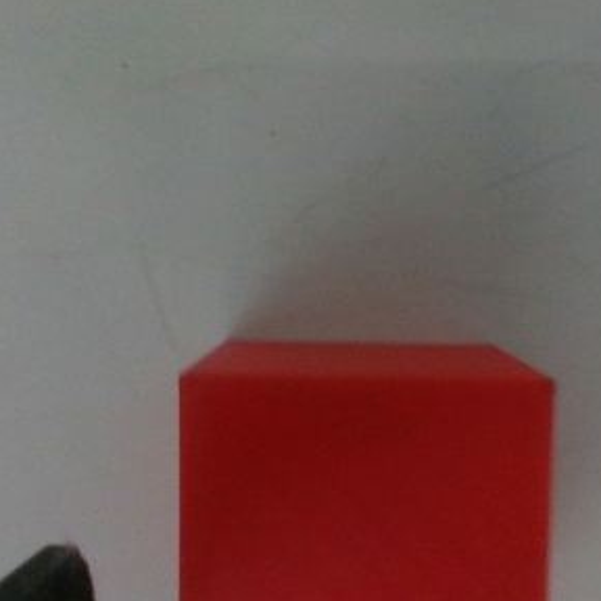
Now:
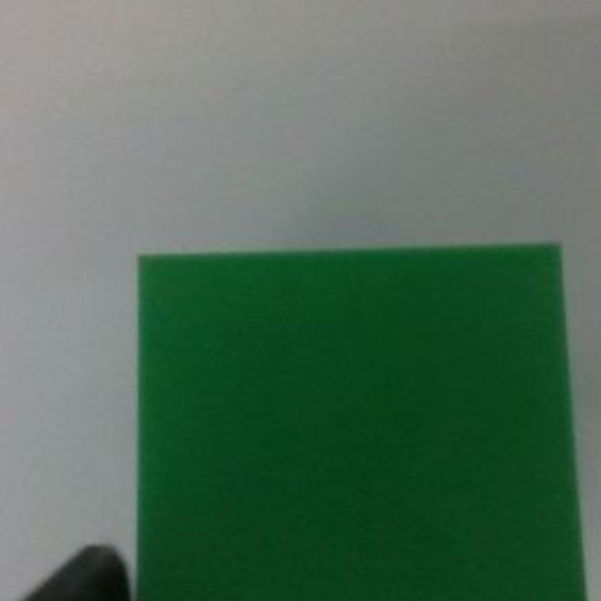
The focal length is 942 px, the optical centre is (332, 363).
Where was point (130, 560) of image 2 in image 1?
on the gripper
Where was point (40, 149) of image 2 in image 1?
out of view
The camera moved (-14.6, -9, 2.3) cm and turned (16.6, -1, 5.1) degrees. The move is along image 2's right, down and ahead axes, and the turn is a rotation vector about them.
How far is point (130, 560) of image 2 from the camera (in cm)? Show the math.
Match in image 1: it moves with the camera, so can't triangulate
Depth: about 15.7 cm
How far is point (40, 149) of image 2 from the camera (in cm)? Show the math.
Match in image 1: out of view, so can't triangulate
Depth: about 16.4 cm
